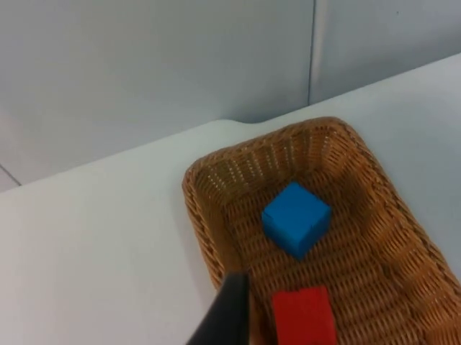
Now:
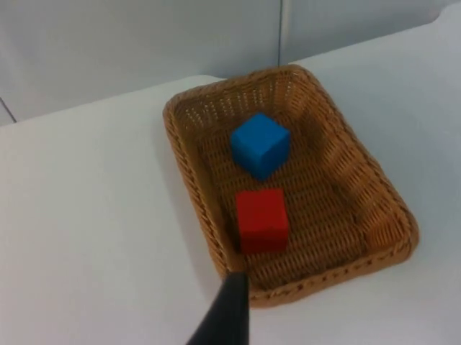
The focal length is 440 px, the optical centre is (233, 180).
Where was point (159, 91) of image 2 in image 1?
[176, 141]
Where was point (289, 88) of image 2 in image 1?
[325, 143]
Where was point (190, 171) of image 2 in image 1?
[217, 263]
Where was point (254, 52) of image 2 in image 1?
[281, 90]
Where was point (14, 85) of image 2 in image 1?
[14, 152]
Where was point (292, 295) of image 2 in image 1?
out of view
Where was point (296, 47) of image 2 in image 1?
[329, 80]
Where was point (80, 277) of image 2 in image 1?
out of view
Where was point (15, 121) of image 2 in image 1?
[18, 185]
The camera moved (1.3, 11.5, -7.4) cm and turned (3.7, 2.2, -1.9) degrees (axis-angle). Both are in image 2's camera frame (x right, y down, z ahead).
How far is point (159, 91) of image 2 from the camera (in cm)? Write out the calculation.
Match in image 1: (176, 141)
Lens distortion: small
Corrected for the turn = (176, 141) rotated by (-3.7, -2.2, 1.9) degrees = (160, 167)
Parallax in y = 167 - 91 = 76 px
Pixels from centre = 167 - 180 = -13 px
Depth = (focal length * move down - pixels from centre * move ahead) / parallax = (440 * 11.5 - (-13) * (-7.4)) / 76 = (5060 - 96.2) / 76 = 4963.8 / 76 = 65.3 cm
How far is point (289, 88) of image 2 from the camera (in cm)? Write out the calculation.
Match in image 1: (325, 143)
Lens distortion: small
Corrected for the turn = (325, 143) rotated by (-3.7, -2.2, 1.9) degrees = (308, 174)
Parallax in y = 174 - 88 = 86 px
Pixels from centre = 174 - 180 = -6 px
Depth = (focal length * move down - pixels from centre * move ahead) / parallax = (440 * 11.5 - (-6) * (-7.4)) / 86 = (5060 - 44.4) / 86 = 5015.6 / 86 = 58.3 cm
